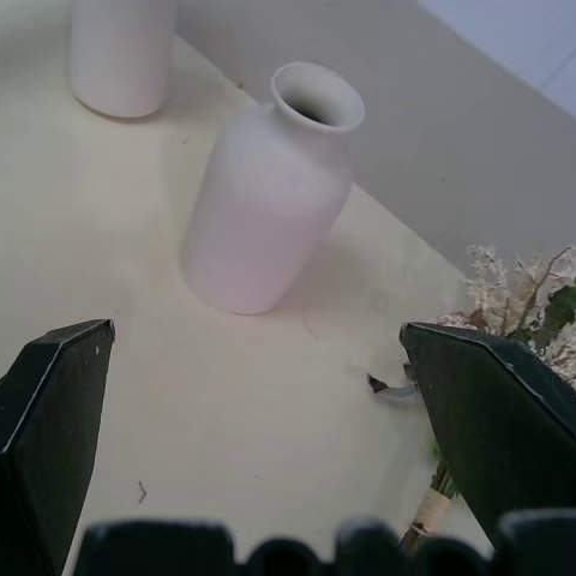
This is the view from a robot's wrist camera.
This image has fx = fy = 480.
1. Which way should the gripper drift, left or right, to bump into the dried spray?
right
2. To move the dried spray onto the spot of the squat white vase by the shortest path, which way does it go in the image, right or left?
left
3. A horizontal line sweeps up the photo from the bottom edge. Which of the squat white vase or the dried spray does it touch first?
the dried spray
